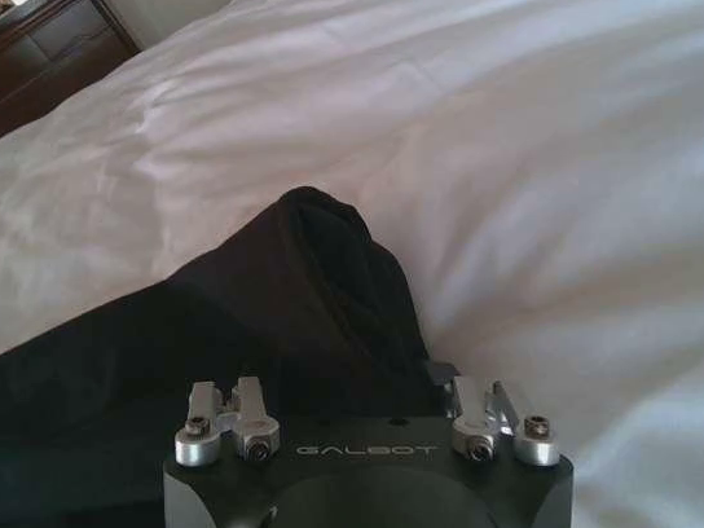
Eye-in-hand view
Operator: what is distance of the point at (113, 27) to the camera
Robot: Looks like 251.0 cm.
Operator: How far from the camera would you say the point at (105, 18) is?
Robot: Approximately 248.0 cm.
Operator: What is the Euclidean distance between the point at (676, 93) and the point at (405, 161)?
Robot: ~14.1 cm
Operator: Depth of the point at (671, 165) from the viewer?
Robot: I'd say 21.8 cm.
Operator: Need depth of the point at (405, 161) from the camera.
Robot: The depth is 31.8 cm.
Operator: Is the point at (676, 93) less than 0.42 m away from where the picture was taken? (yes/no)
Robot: yes
